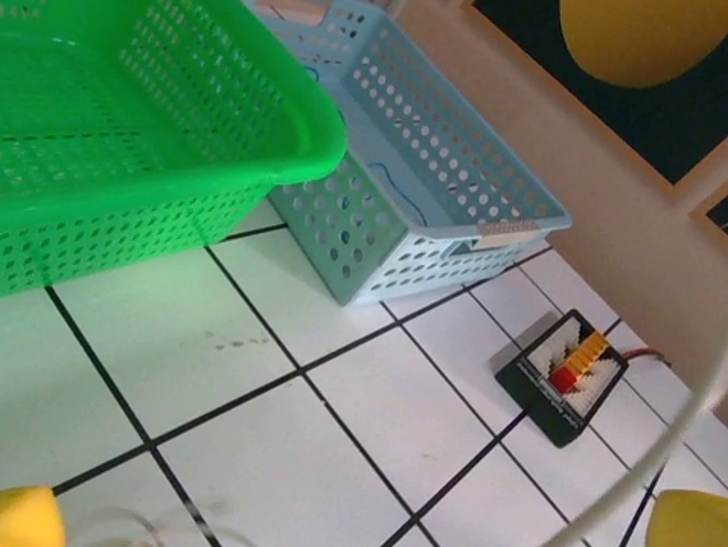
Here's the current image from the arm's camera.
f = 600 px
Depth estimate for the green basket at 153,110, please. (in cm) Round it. 41 centimeters
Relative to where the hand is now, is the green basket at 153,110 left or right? Left
